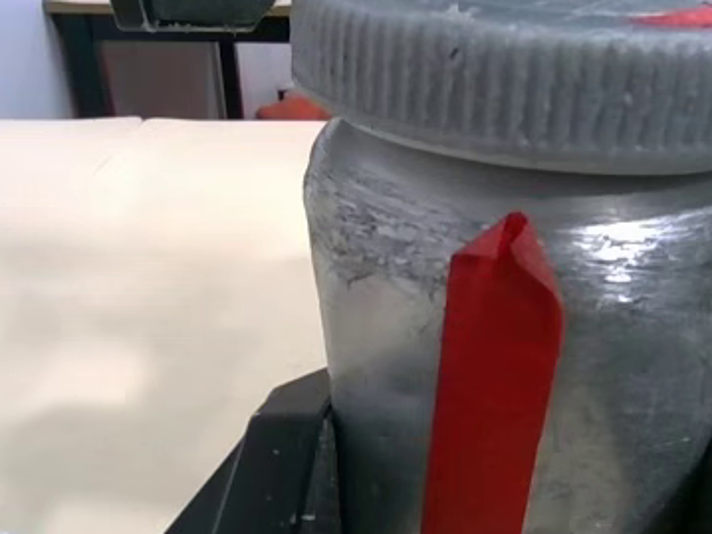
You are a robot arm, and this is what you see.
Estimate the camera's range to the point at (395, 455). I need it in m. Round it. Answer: About 0.07 m from the camera.
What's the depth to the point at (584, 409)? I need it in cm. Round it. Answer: About 6 cm.
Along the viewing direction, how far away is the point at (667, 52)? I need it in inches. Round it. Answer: Depth: 2 in.
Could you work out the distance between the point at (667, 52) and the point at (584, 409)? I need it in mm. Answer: The distance is about 29 mm.
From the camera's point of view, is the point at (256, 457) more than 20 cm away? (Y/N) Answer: N
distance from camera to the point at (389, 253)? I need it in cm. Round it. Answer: About 7 cm.
